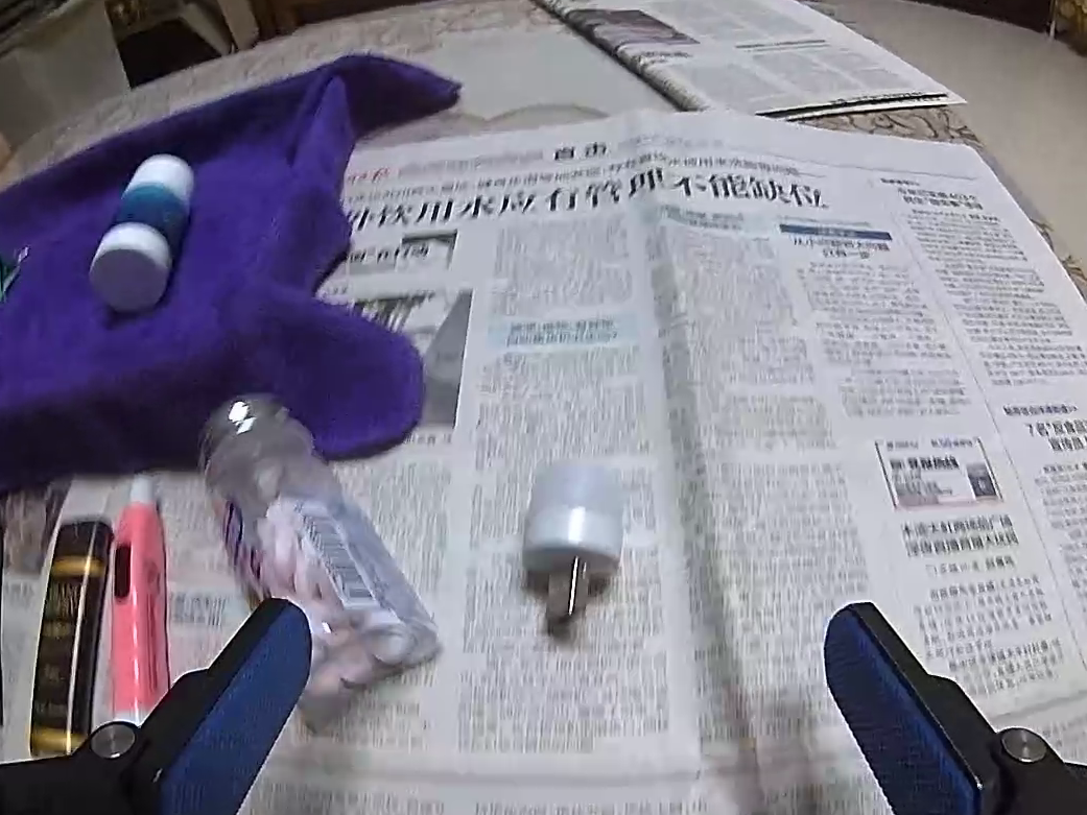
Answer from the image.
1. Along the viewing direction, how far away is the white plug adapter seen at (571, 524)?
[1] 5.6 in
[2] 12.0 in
[1] 5.6 in
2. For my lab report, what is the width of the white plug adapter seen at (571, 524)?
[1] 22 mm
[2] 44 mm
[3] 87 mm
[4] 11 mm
[1] 22 mm
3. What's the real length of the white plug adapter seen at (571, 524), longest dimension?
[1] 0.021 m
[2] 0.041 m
[2] 0.041 m
